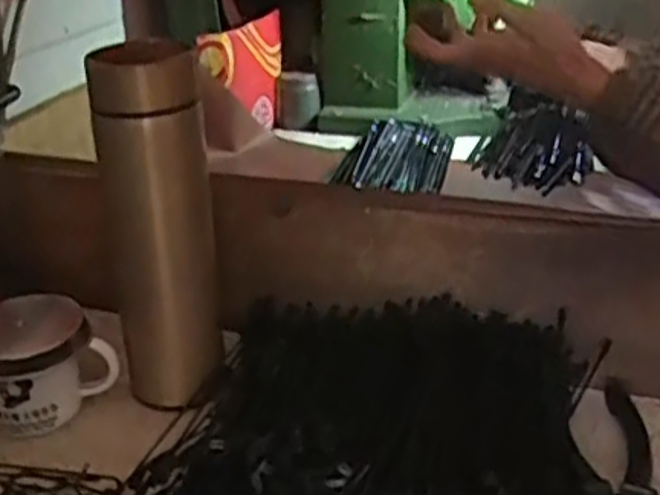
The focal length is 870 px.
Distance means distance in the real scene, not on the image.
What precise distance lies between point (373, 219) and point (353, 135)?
0.47 meters

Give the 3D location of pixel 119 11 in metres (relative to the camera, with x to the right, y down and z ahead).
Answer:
(-0.224, -0.252, 0.918)

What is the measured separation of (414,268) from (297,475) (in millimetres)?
200

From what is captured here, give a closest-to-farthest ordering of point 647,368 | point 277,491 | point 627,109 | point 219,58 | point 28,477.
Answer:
1. point 277,491
2. point 28,477
3. point 647,368
4. point 627,109
5. point 219,58

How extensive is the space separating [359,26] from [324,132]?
0.427ft

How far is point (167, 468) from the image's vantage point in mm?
450

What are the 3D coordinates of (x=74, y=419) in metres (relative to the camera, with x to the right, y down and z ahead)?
(-0.163, 0.110, 0.548)

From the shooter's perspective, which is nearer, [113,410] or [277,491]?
[277,491]

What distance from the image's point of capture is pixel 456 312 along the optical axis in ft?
1.87

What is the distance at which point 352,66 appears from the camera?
101.7 centimetres

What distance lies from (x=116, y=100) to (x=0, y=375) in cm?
17.7

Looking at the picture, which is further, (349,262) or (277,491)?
(349,262)

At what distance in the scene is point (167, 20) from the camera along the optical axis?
3.029ft

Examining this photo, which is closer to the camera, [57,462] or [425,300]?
[57,462]

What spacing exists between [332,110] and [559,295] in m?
0.53

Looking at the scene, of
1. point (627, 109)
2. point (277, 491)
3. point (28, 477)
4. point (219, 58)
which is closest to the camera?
point (277, 491)

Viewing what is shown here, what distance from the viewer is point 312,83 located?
1038mm

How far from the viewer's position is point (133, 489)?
17.90 inches

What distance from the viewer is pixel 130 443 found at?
1.699 ft

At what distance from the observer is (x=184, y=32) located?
0.93 m

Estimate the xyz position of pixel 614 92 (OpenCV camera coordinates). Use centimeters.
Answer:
(21.4, -11.7, 66.0)

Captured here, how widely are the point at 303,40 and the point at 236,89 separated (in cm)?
12.1

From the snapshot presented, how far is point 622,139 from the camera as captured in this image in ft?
2.27
